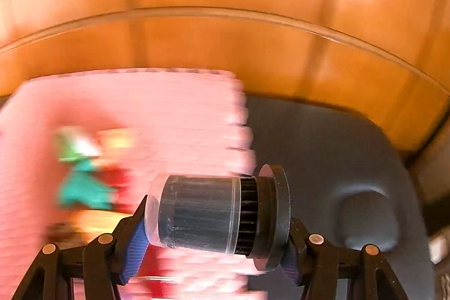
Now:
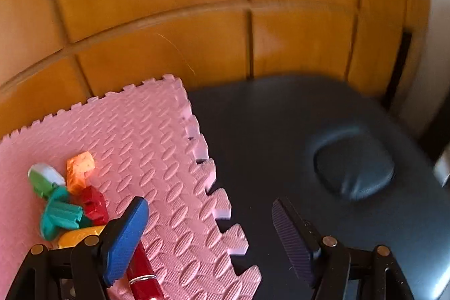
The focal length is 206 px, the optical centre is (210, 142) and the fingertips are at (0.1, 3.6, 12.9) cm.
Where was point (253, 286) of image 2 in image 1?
out of view
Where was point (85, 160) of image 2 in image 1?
[121, 136]
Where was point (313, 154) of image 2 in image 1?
[337, 199]
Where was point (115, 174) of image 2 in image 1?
[150, 161]
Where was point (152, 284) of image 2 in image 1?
[164, 285]
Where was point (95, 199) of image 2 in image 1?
[122, 184]
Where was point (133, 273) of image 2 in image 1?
[147, 269]
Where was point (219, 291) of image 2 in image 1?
out of view
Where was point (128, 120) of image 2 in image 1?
[176, 107]
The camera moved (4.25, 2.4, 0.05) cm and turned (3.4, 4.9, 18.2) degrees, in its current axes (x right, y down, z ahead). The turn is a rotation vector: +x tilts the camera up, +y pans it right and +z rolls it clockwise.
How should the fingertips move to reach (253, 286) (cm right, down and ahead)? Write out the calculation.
Same point in image 1: out of view, so can't triangulate
Depth ≈ 14.5 cm
Right of the camera ≈ 3.7 cm
Down from the camera ≈ 12.5 cm
Offset = (right, down, depth) − fingertips = (3.7, 12.5, 14.5) − (0.1, 3.6, 12.9) = (3.6, 8.9, 1.6) cm
Between the fingers? no
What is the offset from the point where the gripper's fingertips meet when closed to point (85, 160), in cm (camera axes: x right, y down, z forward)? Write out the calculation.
Same point in image 1: (121, 136)
Lens distortion: too large to triangulate
Depth ≈ 24.7 cm
Right of the camera ≈ -17.3 cm
Down from the camera ≈ 2.4 cm
Offset = (right, down, depth) − fingertips = (-17.3, 2.4, 24.7) − (0.1, 3.6, 12.9) = (-17.4, -1.2, 11.8) cm
Between the fingers? no
